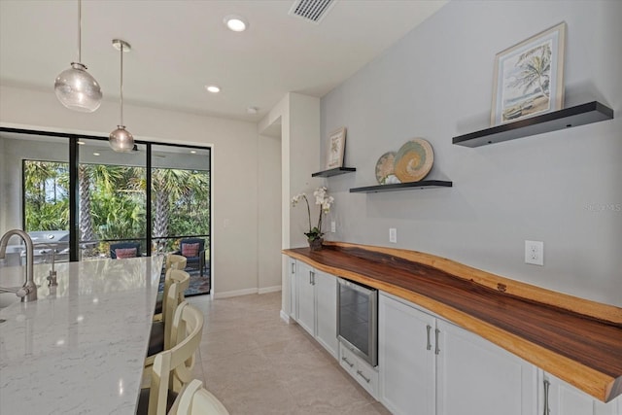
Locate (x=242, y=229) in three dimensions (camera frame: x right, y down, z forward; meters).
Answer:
(-1.12, 0.37, 4.73)

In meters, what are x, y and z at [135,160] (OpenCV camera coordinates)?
(-2.57, -0.68, 4.25)

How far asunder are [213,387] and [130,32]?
292 centimetres

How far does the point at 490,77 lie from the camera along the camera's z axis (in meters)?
1.79

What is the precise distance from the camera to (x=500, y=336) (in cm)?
115

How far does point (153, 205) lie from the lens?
4.34 m

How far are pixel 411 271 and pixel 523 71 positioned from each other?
56.3 inches

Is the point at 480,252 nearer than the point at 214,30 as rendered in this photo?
Yes

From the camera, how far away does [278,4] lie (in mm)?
2064

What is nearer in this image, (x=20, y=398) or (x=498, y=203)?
(x=20, y=398)

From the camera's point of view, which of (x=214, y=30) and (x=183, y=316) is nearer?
(x=183, y=316)

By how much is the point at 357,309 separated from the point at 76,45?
3293mm

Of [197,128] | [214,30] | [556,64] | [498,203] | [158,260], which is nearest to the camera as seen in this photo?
[556,64]

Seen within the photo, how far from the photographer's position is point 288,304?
3.52 metres

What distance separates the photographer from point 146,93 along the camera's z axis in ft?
11.7

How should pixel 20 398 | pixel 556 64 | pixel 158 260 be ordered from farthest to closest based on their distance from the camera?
pixel 158 260 → pixel 556 64 → pixel 20 398

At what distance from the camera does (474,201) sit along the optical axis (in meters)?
1.85

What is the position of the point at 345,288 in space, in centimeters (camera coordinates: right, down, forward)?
(27, 63, 228)

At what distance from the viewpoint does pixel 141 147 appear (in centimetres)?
427

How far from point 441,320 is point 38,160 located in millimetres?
4928

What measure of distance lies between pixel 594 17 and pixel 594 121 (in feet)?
1.61

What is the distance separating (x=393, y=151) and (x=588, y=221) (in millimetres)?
1470

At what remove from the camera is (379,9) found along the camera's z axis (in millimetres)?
2119
